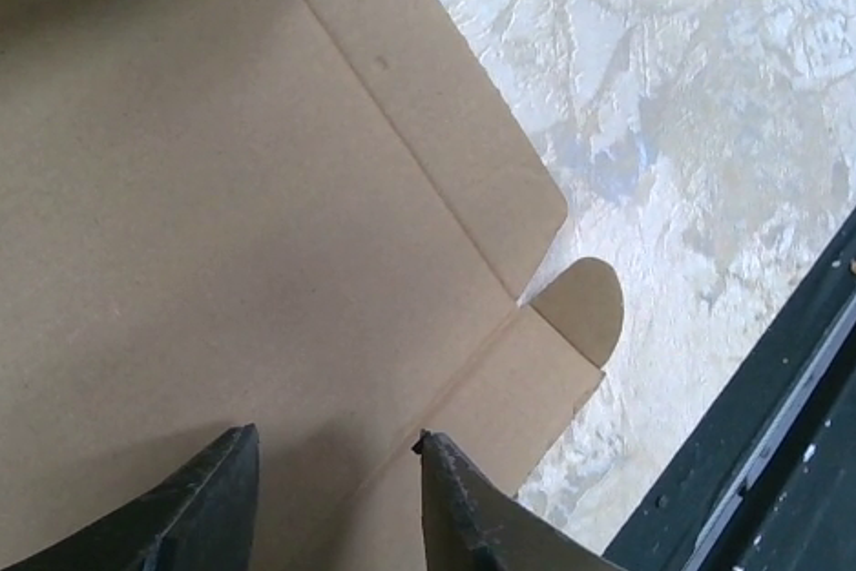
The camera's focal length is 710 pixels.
1. Pushed sideways the long way to the frame's border, which border does the flat cardboard at (110, 199) hit, right or left?
right
2. To move the black base rail at (840, 418) toward the middle of the image, do I slide it left or right?
left
3. Should someone who says the black base rail at (840, 418) appears right of the gripper in the wrist camera view be corrected?
no
